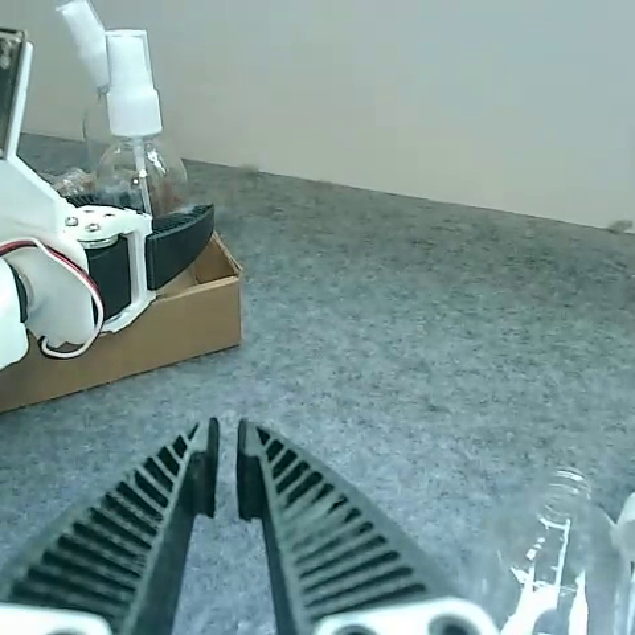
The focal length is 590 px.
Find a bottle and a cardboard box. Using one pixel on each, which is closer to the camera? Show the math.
Bottle: pixel (547, 572), depth ≈ 20.5 cm
Cardboard box: pixel (191, 320), depth ≈ 28.2 cm
Compare the depths: 20.5 < 28.2
Closer to the camera: bottle
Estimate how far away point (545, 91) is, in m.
0.367
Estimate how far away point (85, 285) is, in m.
0.217
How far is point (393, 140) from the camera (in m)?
0.425
